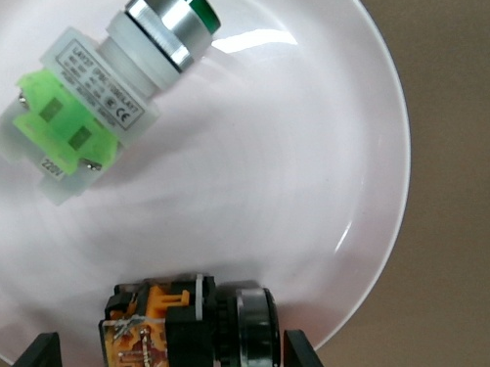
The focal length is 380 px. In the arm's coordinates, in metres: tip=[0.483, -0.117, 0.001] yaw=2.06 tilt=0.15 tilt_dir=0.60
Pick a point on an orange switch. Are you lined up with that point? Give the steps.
Orange switch: at (191, 335)
Going straight down, the gripper lands at: (171, 338)
Gap right in the picture ≈ 0.008 m
Gap up in the picture ≈ 0.016 m
Picture right, in the arm's axes = (cos(yaw), sin(yaw)) = (cos(2.06), sin(2.06)) = (-0.470, 0.883)
Picture up, in the arm's axes = (-sin(yaw), cos(yaw)) = (-0.883, -0.470)
Move = gap right × picture right + gap up × picture up = 0.008 × (-0.470, 0.883) + 0.016 × (-0.883, -0.470) = (-0.018, 0.000) m
Target = tip + move = (0.483, -0.117) + (-0.018, 0.000) = (0.465, -0.117) m
Distance to move = √((-0.018)² + 0.000²) = 0.018 m
Lined up (within 0.02 m)? 0.018 < 0.02, so yes
